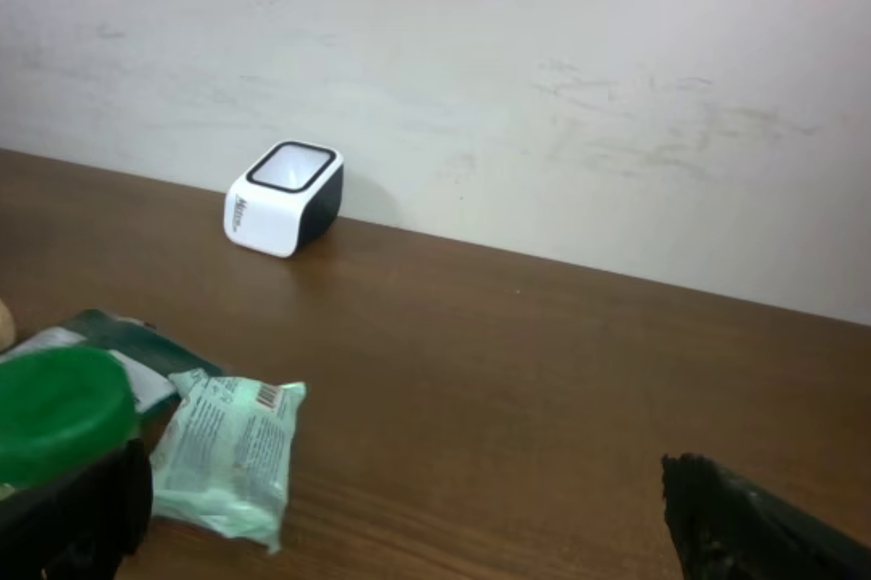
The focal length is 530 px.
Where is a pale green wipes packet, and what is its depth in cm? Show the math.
Location: (220, 458)
Edge pixels: (157, 446), (287, 468)
Span in pixels = sqrt((287 - 157)^2 + (468 - 446)^2) = 132 px
Physical span ≈ 6.6 cm
Depth = focal length * physical span / span in pixels = 530 * 6.6 / 132 = 26.5 cm
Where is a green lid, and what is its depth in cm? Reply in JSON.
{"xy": [41, 416], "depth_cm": 21.3}
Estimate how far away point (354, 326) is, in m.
0.445
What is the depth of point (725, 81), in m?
0.490
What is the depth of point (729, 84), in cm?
49.0
